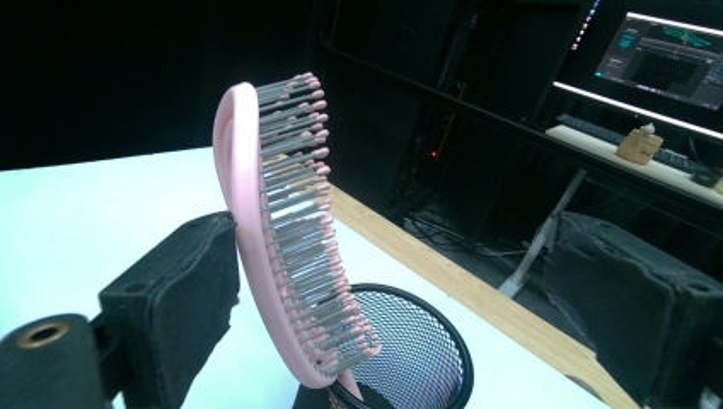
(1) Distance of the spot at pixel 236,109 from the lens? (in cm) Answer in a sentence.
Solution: Looking through the camera, the spot at pixel 236,109 is about 10 centimeters away.
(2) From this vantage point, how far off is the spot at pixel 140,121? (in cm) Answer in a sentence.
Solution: The spot at pixel 140,121 has a depth from the camera of 111 centimeters.
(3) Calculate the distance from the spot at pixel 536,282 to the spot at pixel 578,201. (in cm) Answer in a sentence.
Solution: Between the spot at pixel 536,282 and the spot at pixel 578,201, the distance is 47 centimeters.
